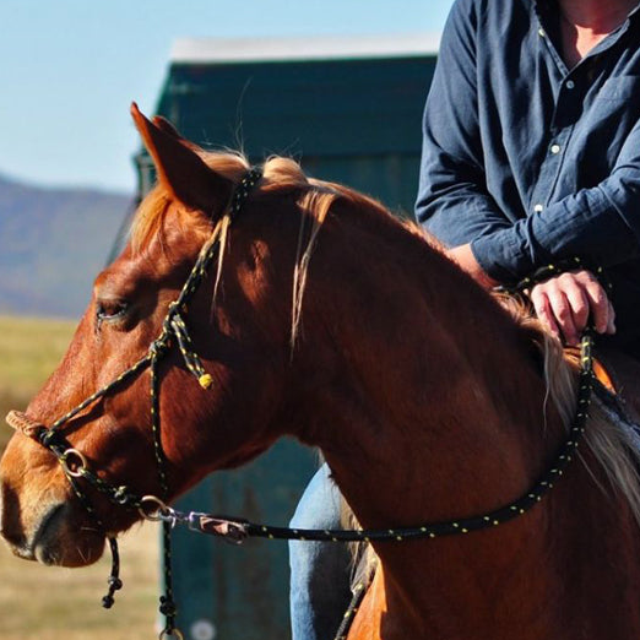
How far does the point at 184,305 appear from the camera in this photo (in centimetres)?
720

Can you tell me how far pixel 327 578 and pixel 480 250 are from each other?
3.76ft

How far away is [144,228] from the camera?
7384 millimetres

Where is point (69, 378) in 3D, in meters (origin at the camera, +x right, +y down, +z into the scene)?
(-0.46, 0.11, 7.38)

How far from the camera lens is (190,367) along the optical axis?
23.4ft

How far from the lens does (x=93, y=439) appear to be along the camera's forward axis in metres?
7.23

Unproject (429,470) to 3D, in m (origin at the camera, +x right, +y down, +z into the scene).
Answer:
(0.21, 0.28, 7.52)

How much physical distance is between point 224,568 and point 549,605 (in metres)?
14.4

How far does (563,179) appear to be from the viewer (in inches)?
350

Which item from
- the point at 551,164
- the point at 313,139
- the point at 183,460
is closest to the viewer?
the point at 183,460

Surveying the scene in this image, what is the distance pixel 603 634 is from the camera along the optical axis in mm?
7859

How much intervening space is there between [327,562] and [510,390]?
5.10ft

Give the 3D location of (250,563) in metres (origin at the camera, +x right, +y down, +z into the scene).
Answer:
(-0.38, 1.33, 21.95)

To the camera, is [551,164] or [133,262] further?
[551,164]

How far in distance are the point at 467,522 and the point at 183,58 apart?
14.8 metres

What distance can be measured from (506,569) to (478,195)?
67.0 inches

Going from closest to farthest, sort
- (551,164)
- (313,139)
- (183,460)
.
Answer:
(183,460) < (551,164) < (313,139)

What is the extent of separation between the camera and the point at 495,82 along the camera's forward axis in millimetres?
9225

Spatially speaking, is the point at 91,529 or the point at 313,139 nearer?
the point at 91,529

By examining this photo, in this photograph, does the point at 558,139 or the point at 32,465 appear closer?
the point at 32,465

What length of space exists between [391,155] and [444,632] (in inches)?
554

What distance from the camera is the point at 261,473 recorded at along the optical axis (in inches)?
851

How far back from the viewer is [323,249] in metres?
7.36
